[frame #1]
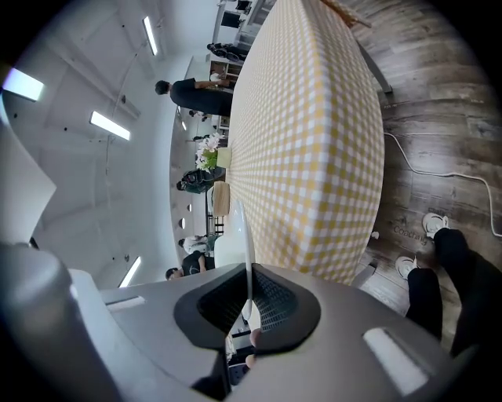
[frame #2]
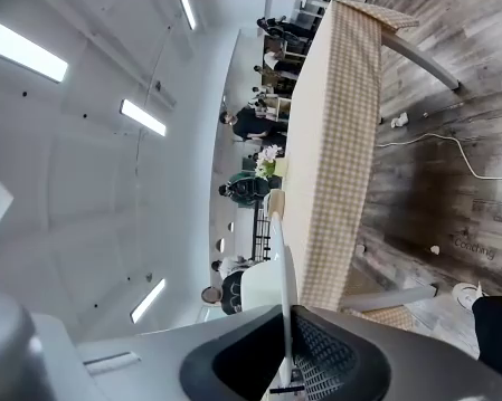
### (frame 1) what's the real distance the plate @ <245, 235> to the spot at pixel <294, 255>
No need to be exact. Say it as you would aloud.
Eight centimetres.

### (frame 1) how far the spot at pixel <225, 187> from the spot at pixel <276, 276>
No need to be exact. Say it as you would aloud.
Fifty-nine centimetres.

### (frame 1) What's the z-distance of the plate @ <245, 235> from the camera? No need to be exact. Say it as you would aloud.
Eleven centimetres.

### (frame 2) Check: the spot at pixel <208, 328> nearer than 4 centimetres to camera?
No.

